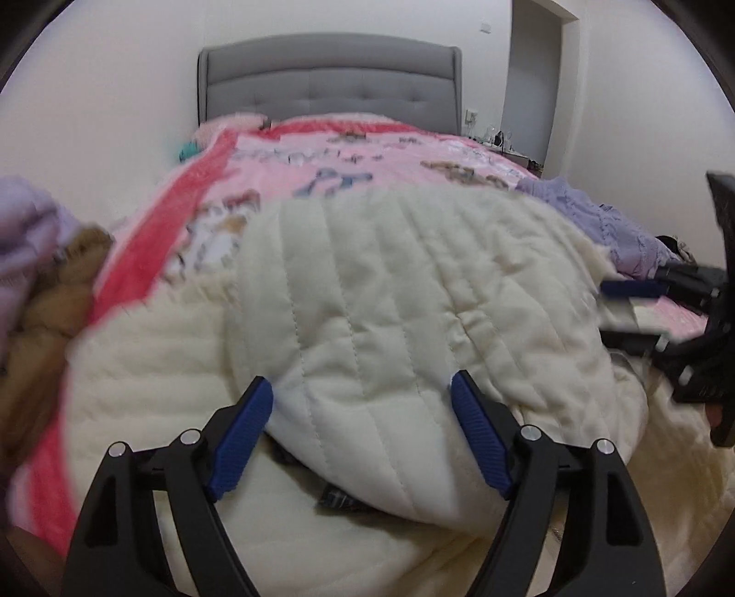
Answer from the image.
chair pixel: Can't see any chair.
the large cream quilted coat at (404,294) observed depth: 13.0 centimetres.
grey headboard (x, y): (331,78)
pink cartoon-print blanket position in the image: (349,161)
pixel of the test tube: Test tube not found.
